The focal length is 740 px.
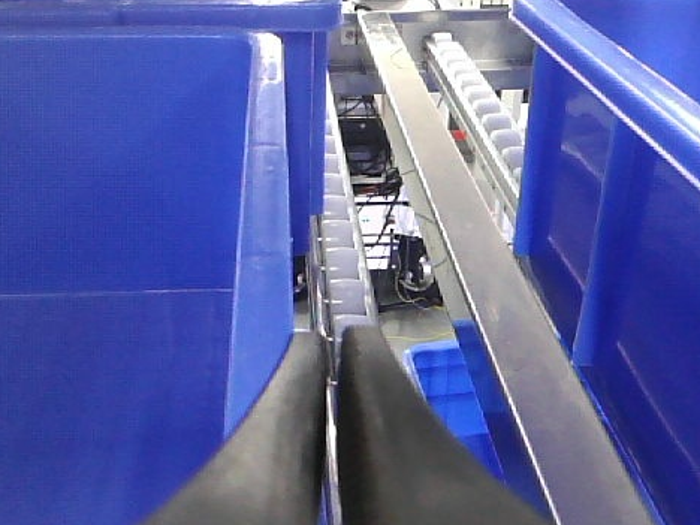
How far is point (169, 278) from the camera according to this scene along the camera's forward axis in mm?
434

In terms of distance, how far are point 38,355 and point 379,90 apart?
454 mm

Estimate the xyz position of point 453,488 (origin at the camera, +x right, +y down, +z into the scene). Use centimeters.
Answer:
(1.0, 2.2, 7.6)

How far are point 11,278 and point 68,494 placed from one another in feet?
0.508

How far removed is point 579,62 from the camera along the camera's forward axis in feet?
1.028

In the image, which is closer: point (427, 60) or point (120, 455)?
point (120, 455)

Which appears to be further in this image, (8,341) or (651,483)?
(8,341)

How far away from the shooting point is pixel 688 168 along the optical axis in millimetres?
236

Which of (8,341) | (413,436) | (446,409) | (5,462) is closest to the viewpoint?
(413,436)

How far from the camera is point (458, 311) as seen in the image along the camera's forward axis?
0.410 m

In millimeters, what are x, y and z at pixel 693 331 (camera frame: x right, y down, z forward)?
(129, 25, 286)

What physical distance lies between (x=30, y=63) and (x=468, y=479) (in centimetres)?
35.3

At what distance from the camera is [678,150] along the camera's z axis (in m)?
0.242

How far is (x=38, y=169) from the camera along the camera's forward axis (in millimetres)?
392

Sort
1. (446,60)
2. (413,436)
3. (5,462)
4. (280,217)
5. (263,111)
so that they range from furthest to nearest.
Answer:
(446,60) → (5,462) → (263,111) → (280,217) → (413,436)

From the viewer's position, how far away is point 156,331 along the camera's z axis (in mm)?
410

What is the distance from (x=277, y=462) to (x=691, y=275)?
244 millimetres

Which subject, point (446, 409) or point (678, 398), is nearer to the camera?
point (678, 398)

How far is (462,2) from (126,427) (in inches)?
29.52

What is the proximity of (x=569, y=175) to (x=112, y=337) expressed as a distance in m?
0.259

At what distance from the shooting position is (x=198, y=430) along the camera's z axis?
35.4cm

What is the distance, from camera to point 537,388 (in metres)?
0.335

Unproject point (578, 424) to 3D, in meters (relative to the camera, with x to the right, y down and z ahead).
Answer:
(0.094, 0.066, 0.315)
